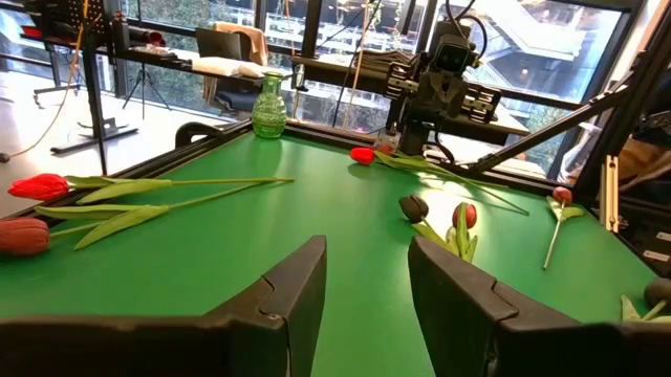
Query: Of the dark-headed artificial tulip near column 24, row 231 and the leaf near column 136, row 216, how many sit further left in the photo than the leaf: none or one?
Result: one
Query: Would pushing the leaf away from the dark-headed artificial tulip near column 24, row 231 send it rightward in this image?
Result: yes
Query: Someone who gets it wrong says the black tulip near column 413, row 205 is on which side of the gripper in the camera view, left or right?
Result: left
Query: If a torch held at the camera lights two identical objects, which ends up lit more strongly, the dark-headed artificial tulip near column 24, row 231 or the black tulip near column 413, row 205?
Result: the dark-headed artificial tulip
